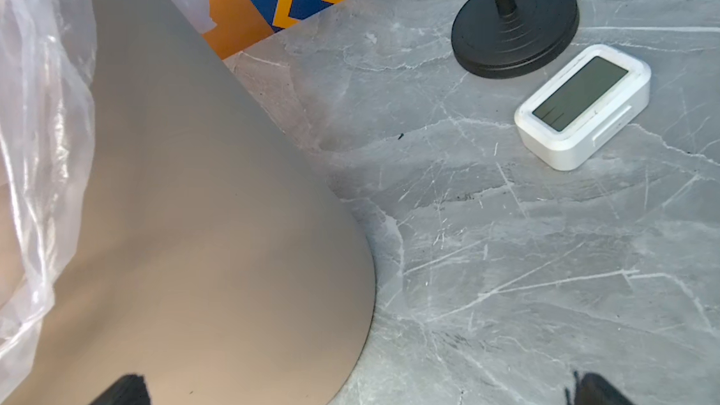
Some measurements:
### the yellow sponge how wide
Yellow sponge not found.

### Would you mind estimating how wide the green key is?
Not in this picture.

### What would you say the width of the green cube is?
Not found.

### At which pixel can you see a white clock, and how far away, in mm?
[581, 103], 309 mm

